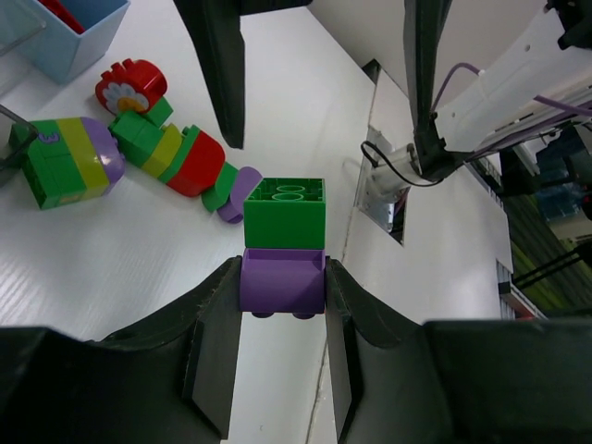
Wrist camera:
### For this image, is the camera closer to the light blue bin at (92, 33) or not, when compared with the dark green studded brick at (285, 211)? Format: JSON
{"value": false}

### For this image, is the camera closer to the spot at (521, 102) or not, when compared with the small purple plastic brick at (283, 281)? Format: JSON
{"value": false}

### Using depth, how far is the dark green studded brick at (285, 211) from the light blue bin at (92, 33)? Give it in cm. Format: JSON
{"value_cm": 27.9}

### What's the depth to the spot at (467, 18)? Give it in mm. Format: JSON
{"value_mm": 676}

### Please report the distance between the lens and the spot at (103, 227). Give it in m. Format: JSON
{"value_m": 0.322}

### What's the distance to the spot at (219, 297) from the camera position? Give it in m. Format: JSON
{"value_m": 0.102}

